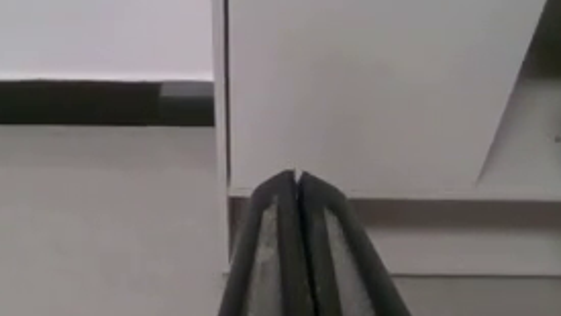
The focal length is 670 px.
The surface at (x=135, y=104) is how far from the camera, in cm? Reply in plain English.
Measured from the camera, the surface at (x=135, y=104) is 79.7 cm away.

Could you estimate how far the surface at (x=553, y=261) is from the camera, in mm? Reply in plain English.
Measured from the camera, the surface at (x=553, y=261) is 712 mm away.

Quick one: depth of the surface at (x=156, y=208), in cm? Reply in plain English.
From where the picture was taken, the surface at (x=156, y=208) is about 72.7 cm away.

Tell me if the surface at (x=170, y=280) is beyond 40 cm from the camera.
Yes

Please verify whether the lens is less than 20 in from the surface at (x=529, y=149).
No

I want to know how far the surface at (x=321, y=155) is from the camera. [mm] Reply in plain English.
In camera coordinates, the surface at (x=321, y=155) has a depth of 556 mm.

